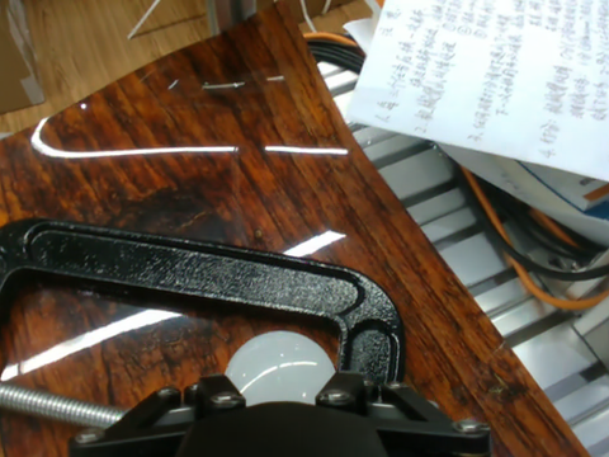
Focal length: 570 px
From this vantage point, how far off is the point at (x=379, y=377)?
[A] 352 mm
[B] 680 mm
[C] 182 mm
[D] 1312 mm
[A] 352 mm

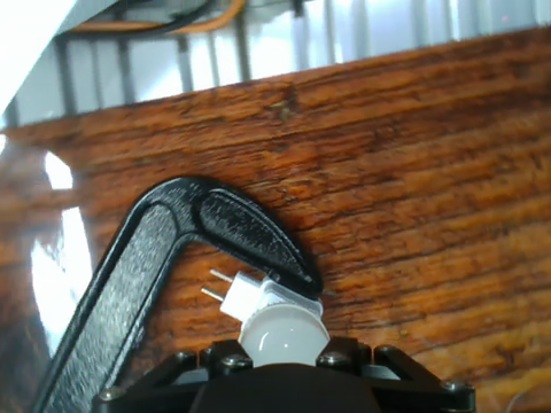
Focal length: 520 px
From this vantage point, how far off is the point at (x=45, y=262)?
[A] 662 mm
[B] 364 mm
[B] 364 mm

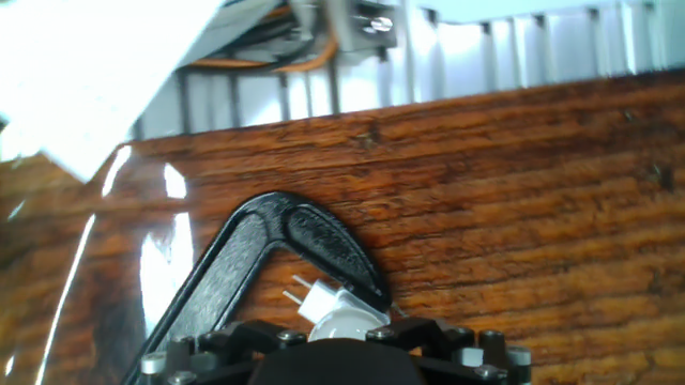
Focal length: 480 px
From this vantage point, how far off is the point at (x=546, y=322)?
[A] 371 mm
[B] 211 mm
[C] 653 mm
[A] 371 mm

